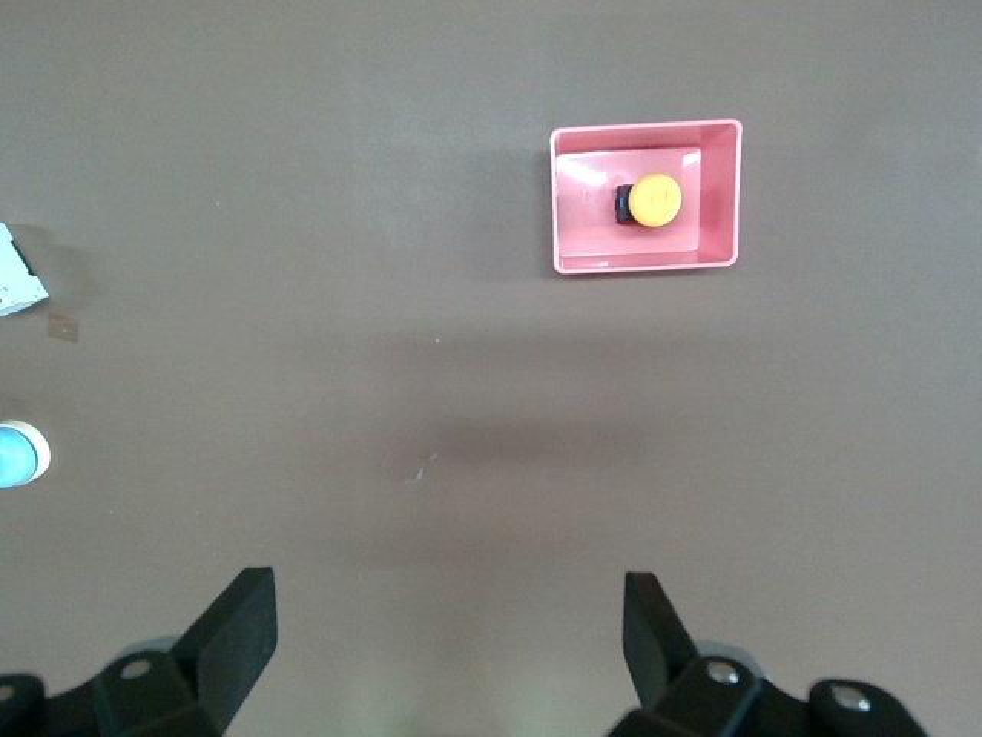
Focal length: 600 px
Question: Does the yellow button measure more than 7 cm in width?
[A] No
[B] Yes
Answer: [A] No

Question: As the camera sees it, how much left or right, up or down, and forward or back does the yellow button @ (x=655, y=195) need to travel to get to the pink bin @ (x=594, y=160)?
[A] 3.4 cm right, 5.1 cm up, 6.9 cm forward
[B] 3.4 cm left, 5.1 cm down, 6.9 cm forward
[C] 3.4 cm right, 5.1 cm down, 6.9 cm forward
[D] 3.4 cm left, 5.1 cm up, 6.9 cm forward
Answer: [D] 3.4 cm left, 5.1 cm up, 6.9 cm forward

